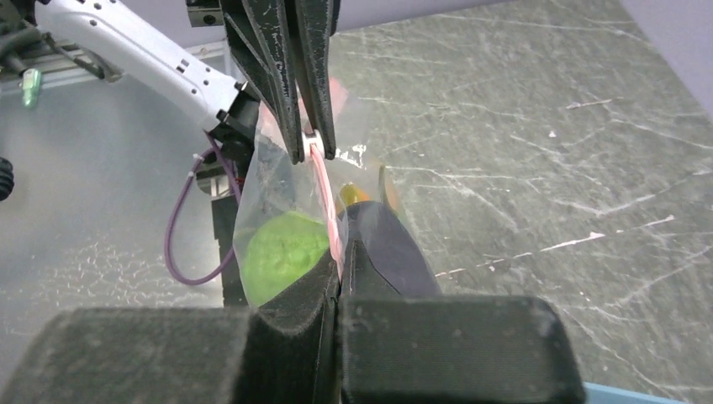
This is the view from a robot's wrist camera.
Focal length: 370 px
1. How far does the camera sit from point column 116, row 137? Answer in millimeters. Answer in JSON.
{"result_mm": 623}
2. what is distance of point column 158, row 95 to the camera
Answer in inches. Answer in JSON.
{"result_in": 25.9}
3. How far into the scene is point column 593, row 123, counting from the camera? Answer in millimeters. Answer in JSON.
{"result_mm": 609}
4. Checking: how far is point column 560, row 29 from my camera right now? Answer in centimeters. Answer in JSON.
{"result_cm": 70.1}
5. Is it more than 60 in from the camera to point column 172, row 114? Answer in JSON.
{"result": false}
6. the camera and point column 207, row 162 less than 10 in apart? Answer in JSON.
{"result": false}
